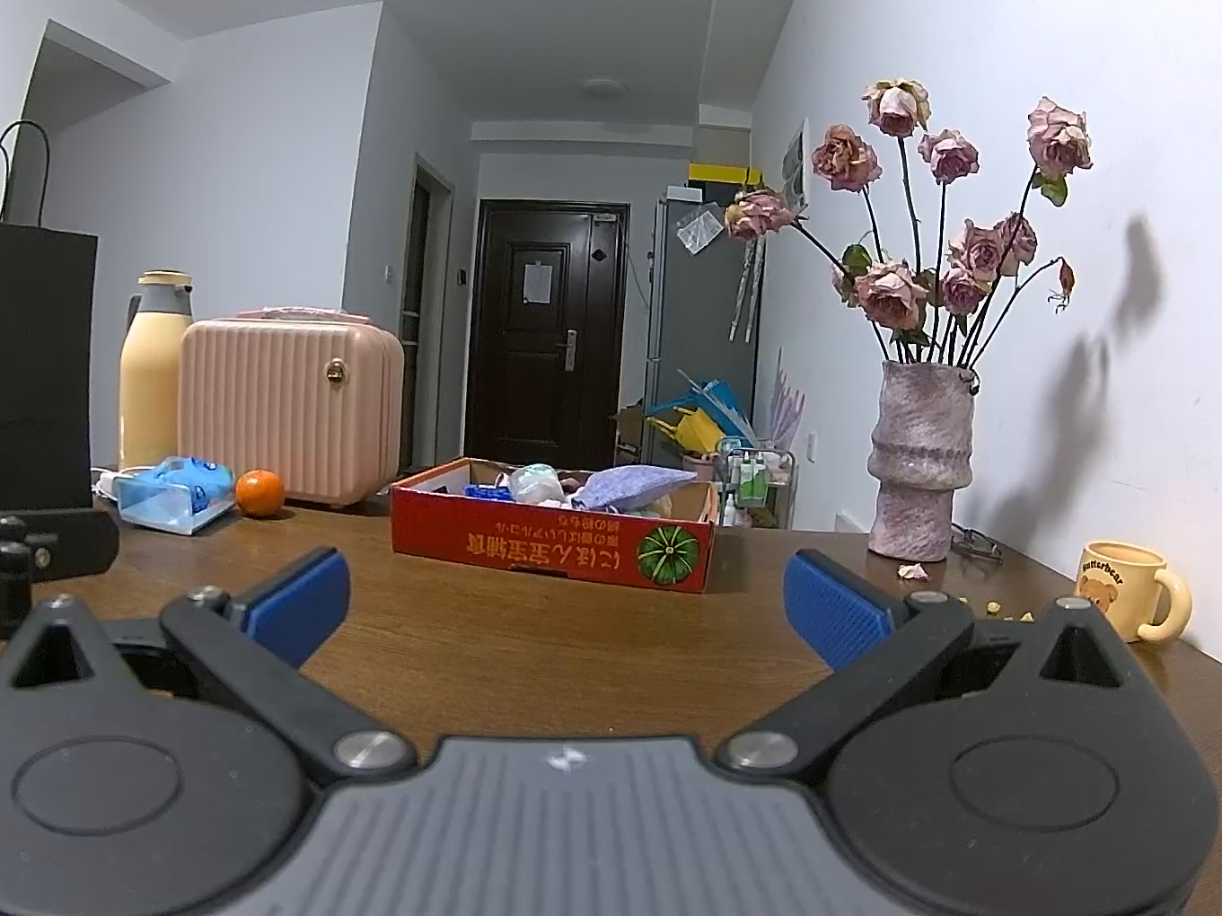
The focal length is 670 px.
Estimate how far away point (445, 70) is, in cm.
389.3
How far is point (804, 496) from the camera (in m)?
2.14
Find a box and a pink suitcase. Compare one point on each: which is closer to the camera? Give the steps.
Box: pixel (435, 520), depth ≈ 67.2 cm
Pink suitcase: pixel (295, 394), depth ≈ 81.3 cm
Depths: 67.2 < 81.3
Answer: box
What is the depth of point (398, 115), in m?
3.45
